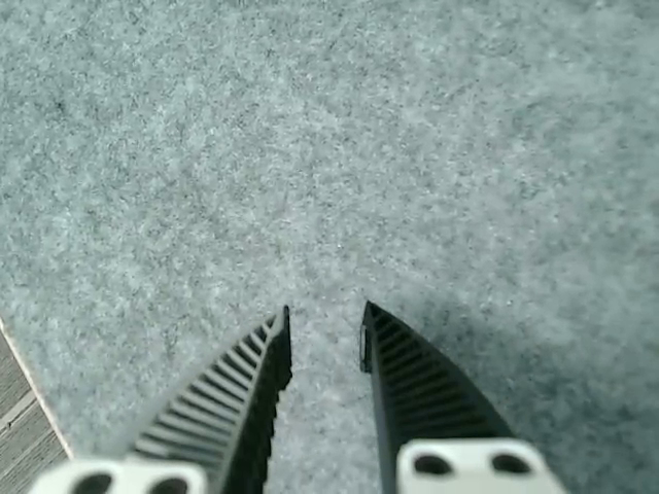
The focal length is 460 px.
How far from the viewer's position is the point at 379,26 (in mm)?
169

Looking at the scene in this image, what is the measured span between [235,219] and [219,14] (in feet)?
0.284

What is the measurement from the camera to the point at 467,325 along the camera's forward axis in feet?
0.468

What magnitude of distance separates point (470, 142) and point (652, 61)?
0.196 ft

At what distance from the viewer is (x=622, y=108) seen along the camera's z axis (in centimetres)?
14.3

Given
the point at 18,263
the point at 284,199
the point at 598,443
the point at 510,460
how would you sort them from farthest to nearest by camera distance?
1. the point at 18,263
2. the point at 284,199
3. the point at 598,443
4. the point at 510,460

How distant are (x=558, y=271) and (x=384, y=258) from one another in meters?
0.052

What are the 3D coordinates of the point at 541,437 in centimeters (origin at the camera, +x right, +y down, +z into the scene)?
(6.0, 5.4, 13.2)

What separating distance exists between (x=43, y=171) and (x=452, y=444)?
0.195 meters

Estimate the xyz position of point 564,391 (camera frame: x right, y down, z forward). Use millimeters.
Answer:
(67, 41, 133)

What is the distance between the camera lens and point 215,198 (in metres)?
0.173

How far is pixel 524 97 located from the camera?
5.95 inches

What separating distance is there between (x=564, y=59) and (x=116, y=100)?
16.9 cm

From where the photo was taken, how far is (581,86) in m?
0.147

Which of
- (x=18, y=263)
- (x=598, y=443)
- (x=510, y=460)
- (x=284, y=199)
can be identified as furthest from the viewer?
(x=18, y=263)

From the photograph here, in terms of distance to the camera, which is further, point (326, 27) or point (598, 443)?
point (326, 27)

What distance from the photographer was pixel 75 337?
17.7cm

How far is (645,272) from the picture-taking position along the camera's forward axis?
133 millimetres

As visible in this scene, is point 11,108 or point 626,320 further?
point 11,108

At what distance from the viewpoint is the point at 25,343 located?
0.597ft

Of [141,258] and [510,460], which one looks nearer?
[510,460]

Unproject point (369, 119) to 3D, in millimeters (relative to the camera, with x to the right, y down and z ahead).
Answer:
(14, -45, 163)

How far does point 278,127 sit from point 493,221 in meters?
0.083
